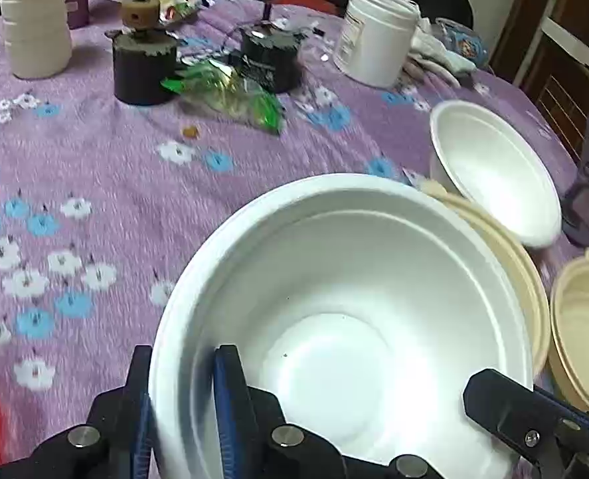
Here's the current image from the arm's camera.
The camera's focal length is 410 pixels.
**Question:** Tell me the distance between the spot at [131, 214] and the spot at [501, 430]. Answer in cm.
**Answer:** 24.2

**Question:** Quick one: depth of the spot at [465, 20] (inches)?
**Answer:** 54.7

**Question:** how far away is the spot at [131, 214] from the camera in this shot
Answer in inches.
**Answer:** 10.0

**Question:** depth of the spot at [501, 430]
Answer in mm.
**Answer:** 116

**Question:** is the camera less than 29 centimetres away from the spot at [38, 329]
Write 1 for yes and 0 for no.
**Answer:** 1

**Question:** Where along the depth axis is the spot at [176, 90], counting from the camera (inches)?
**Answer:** 12.5

